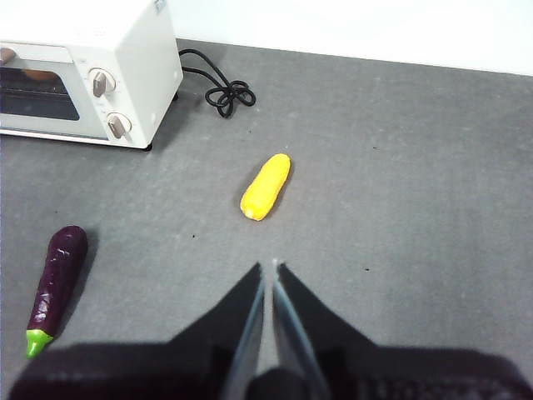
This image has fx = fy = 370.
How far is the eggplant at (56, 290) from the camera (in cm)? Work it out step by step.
Physical span ≈ 15.4 cm
Opposite edges: (41, 350), (73, 226)
Span in pixels = sqrt((73 - 41)^2 + (350 - 226)^2) = 128 px
Depth = focal length * physical span / span in pixels = 370 * 15.4 / 128 = 44.5 cm
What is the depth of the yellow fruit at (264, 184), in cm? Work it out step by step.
Physical span ≈ 4.0 cm
Opposite edges: (255, 178), (277, 193)
Span in pixels = sqrt((277 - 255)^2 + (193 - 178)^2) = 27 px
Depth = focal length * physical span / span in pixels = 370 * 4.0 / 27 = 54.8 cm
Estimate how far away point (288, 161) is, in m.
0.597
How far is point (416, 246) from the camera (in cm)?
53.3
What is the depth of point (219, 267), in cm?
50.9
